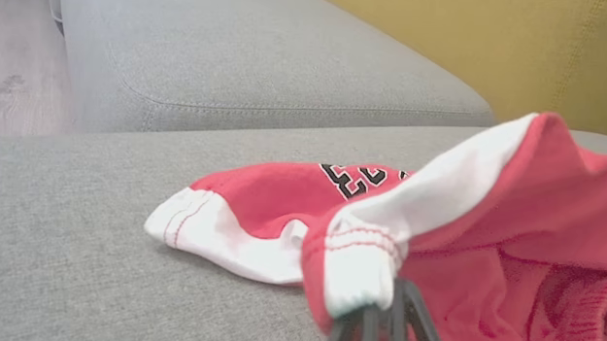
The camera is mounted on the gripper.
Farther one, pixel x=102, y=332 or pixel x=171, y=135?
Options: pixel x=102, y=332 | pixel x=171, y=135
pixel x=171, y=135

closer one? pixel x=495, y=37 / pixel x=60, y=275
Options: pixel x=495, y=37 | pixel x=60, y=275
pixel x=60, y=275

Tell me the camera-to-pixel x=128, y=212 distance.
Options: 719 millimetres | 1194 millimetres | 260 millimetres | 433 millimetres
260 millimetres

